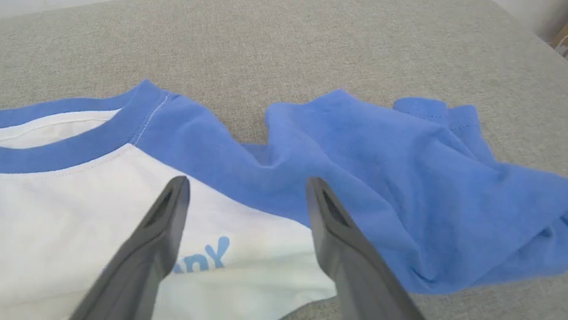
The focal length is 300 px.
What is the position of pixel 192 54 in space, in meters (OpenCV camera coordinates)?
(-0.081, -0.092, 0.256)

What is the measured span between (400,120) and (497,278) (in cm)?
9.3

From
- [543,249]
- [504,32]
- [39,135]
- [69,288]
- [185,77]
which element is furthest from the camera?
[504,32]

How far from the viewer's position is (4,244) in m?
0.14

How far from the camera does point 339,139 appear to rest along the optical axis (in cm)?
19.2

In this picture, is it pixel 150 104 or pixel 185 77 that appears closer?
pixel 150 104

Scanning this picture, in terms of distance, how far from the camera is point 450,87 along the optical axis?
25.3cm

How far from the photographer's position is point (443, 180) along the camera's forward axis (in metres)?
0.17

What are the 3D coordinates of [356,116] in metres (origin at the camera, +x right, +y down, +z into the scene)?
(0.044, -0.027, 0.194)

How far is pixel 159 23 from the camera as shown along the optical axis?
28.8 centimetres

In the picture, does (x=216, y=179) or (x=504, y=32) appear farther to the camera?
(x=504, y=32)

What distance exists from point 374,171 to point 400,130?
0.03 m

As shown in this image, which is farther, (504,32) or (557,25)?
(557,25)

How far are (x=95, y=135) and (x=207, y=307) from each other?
13.0cm

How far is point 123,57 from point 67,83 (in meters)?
0.05

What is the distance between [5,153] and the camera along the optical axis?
175mm

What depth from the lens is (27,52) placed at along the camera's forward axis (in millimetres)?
250

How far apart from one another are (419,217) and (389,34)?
7.77 inches

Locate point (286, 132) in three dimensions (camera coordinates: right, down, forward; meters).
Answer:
(0.001, -0.015, 0.176)

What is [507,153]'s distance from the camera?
0.713 feet

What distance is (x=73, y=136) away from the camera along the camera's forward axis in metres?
0.18

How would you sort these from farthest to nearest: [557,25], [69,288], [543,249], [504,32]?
1. [557,25]
2. [504,32]
3. [543,249]
4. [69,288]

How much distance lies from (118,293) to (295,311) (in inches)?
4.34
